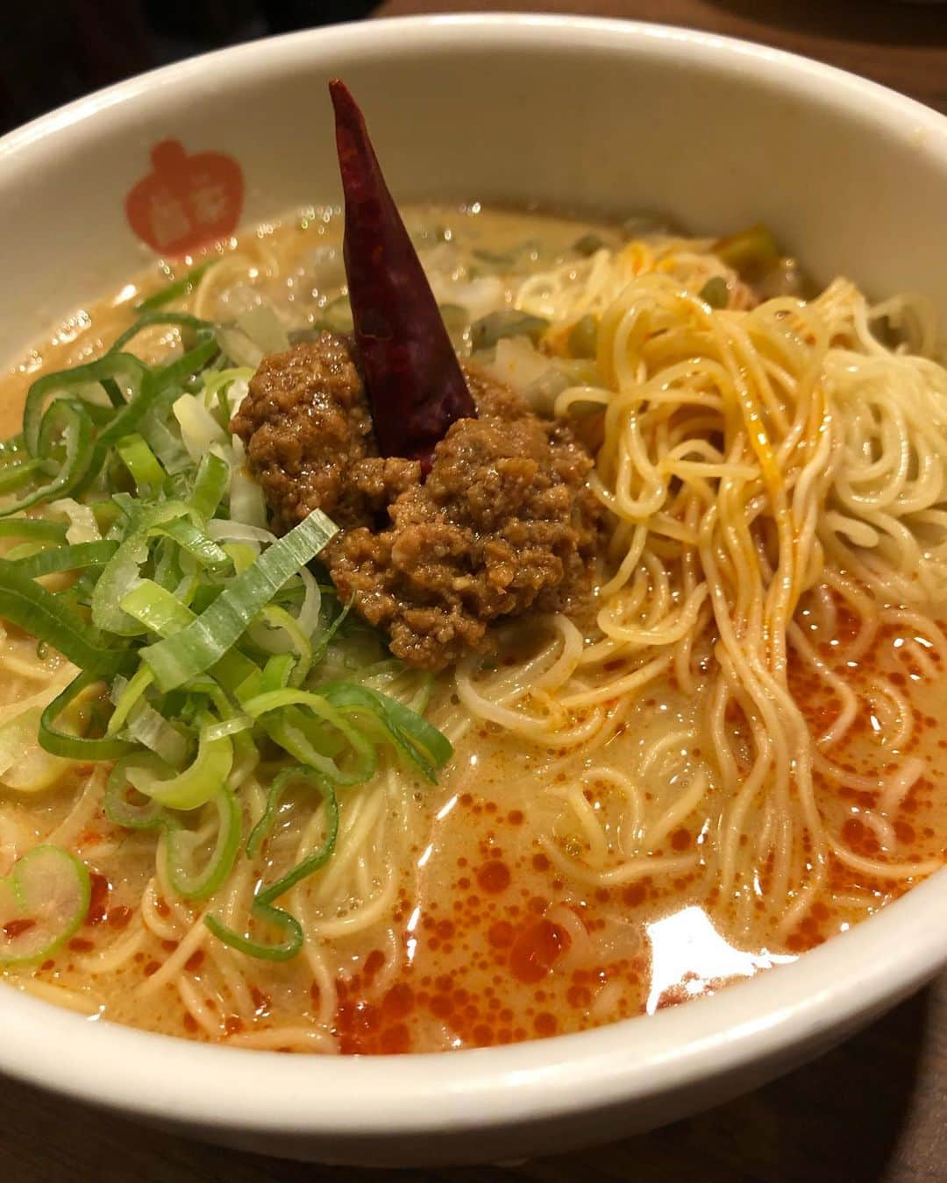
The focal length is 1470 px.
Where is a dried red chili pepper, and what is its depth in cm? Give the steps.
Pixel: (393, 305)
Endpoints: (337, 78), (429, 465)
Size in pixels = sqrt((429 - 337)**2 + (465 - 78)**2) = 398 px
Real size ~ 5.9 cm
Distance = focal length * real size / size in pixels = 1470 * 5.9 / 398 = 21.8 cm
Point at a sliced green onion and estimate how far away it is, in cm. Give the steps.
Pixel: (237, 605)
Endpoints: (156, 680), (327, 520)
Size in pixels = sqrt((327 - 156)**2 + (680 - 520)**2) = 234 px
Real size ~ 3.2 cm
Distance = focal length * real size / size in pixels = 1470 * 3.2 / 234 = 20.1 cm
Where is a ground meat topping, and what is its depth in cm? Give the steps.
Pixel: (435, 526)
Endpoints: (243, 405), (584, 593)
Size in pixels = sqrt((584 - 243)**2 + (593 - 405)**2) = 389 px
Real size ~ 5.7 cm
Distance = focal length * real size / size in pixels = 1470 * 5.7 / 389 = 21.5 cm
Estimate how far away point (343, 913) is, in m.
0.200
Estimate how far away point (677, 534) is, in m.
0.225
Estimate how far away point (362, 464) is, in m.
0.219
